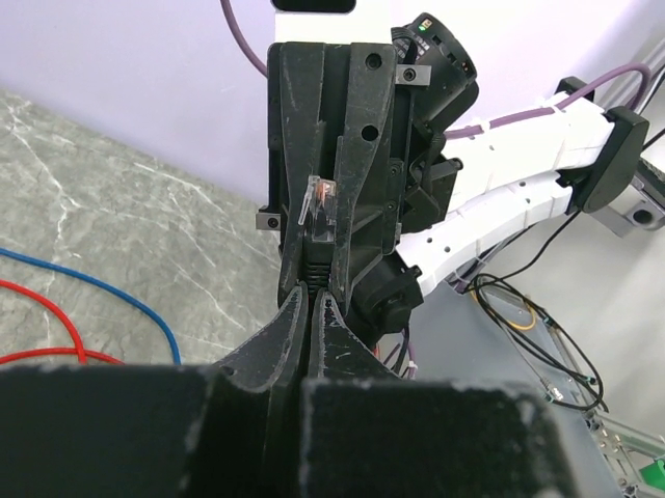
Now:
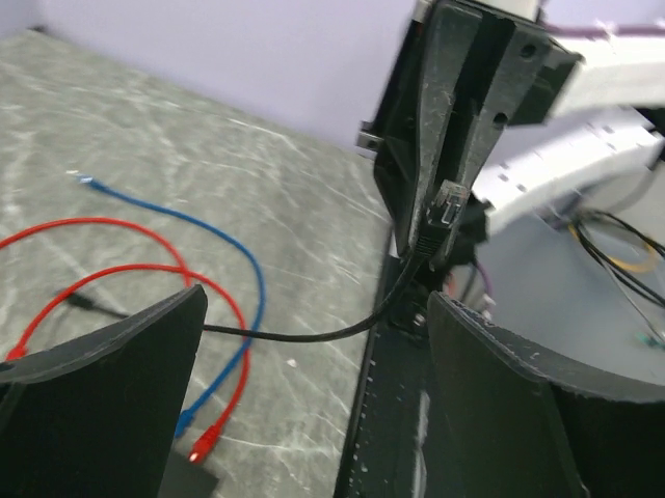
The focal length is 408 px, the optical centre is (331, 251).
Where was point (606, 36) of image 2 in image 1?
moved
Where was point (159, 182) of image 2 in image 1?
[44, 230]
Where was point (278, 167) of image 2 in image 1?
[192, 220]
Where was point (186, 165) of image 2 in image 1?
[81, 212]
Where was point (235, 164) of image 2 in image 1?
[142, 214]
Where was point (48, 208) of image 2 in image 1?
out of view
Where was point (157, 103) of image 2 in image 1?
[44, 136]
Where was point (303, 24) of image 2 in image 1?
[227, 75]
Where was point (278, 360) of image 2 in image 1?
hidden
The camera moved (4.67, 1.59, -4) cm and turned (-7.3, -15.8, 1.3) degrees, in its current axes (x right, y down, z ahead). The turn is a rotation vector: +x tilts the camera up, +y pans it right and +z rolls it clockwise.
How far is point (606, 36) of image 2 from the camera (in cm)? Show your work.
In image 1: it moved, so can't triangulate
Estimated depth: about 33.9 cm
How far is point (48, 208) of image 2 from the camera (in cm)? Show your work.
In image 1: out of view, so can't triangulate
Estimated depth: about 47.2 cm
